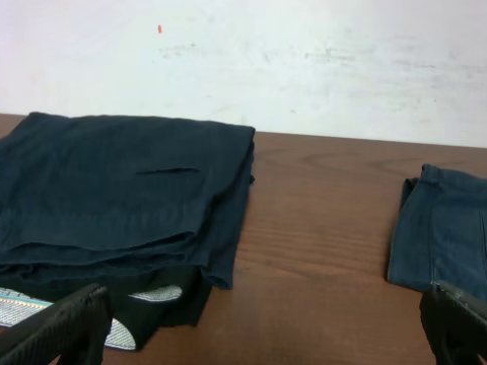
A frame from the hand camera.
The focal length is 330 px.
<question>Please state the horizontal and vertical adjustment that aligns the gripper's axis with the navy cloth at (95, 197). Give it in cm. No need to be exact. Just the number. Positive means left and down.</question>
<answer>[+16, +8]</answer>
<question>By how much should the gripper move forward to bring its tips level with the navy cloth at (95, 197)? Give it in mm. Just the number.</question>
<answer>205</answer>
